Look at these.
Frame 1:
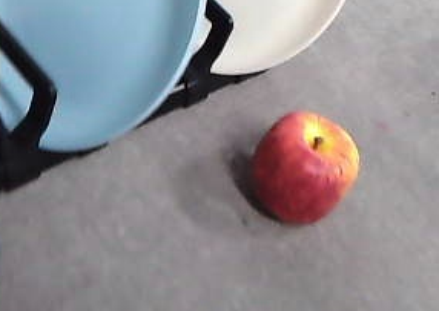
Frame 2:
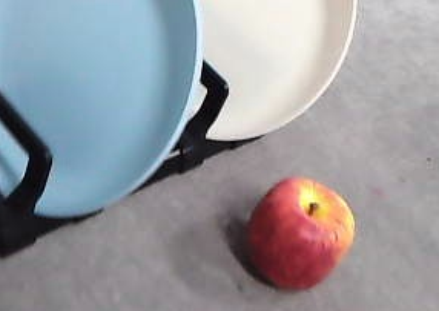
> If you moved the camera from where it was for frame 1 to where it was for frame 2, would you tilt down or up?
Up
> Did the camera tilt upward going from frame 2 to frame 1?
No
